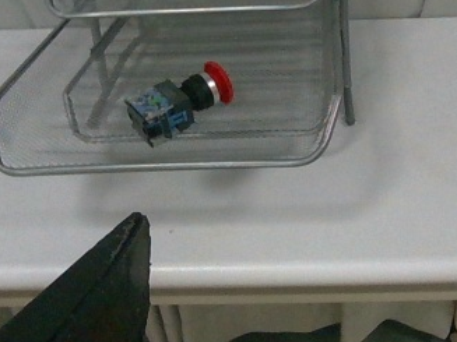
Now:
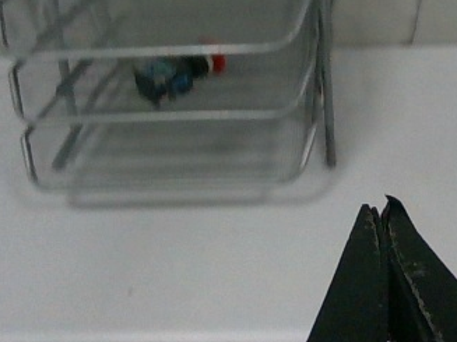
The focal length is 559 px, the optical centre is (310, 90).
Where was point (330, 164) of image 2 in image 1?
[349, 122]
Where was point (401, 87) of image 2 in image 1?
[413, 54]
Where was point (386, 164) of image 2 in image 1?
[401, 121]
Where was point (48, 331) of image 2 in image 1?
hidden
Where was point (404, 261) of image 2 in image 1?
on the gripper
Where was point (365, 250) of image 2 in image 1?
on the gripper
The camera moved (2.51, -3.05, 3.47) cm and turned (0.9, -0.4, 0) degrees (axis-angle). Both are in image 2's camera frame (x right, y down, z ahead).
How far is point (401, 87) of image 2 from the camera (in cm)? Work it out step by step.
Same point in image 1: (413, 54)
Lens distortion: small
With the camera's turn undone = (413, 54) rotated by (-0.9, 0.4, 0) degrees = (417, 63)
Shift in y = 63 - 87 = -24 px
Pixels from centre = 63 - 90 = -27 px
Depth = (focal length * move down - pixels from centre * move ahead) / shift = (559 * (-3.05) - (-27) * 3.47) / (-24) = (-1704.95 - (-93.69)) / (-24) = -1611.26 / (-24) = 67.1 cm
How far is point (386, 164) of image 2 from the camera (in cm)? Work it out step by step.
Same point in image 1: (401, 121)
Lens distortion: small
With the camera's turn undone = (401, 121) rotated by (-0.9, 0.4, 0) degrees = (405, 130)
Shift in y = 130 - 164 = -34 px
Pixels from centre = 130 - 90 = 40 px
Depth = (focal length * move down - pixels from centre * move ahead) / shift = (559 * (-3.05) - 40 * 3.47) / (-34) = (-1704.95 - 138.8) / (-34) = -1843.75 / (-34) = 54.2 cm
